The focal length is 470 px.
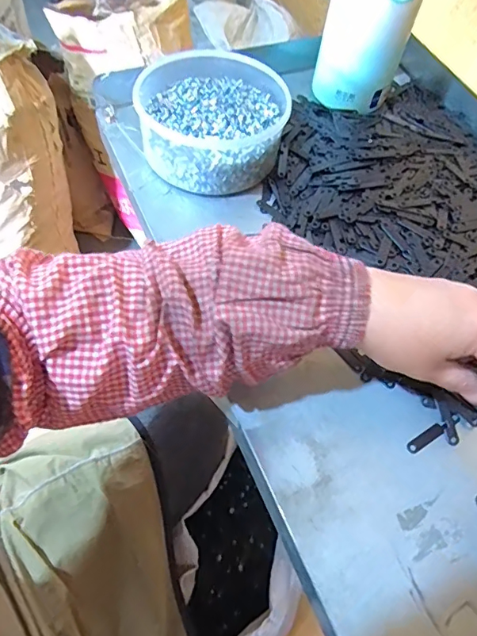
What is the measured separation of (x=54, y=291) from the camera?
271mm

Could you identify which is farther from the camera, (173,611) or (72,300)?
(173,611)

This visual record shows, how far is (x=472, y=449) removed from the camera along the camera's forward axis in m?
0.35

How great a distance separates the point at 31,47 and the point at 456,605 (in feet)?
4.36

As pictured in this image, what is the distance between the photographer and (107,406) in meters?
0.30

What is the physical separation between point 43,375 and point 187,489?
333 mm

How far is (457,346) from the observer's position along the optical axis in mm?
291

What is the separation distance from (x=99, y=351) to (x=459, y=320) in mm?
214

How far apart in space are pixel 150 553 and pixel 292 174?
413 millimetres

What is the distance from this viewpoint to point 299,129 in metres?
0.53

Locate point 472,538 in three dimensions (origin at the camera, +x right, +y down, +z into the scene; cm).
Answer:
(15.7, 14.8, 31.8)

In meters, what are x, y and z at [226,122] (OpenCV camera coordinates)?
(-0.012, -0.194, 0.470)

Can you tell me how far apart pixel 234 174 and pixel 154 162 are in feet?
0.26

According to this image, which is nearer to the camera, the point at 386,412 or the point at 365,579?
the point at 365,579

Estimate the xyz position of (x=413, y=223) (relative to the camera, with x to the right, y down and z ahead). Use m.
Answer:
(0.162, -0.088, 0.438)

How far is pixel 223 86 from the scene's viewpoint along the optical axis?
0.50 m

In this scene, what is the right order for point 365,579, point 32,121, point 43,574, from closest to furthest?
point 365,579, point 43,574, point 32,121

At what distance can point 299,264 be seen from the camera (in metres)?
0.29

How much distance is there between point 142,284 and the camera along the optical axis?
286 mm

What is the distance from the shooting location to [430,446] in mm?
353

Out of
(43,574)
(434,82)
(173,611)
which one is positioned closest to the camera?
(43,574)

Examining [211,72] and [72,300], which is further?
[211,72]

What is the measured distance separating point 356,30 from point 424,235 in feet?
0.80
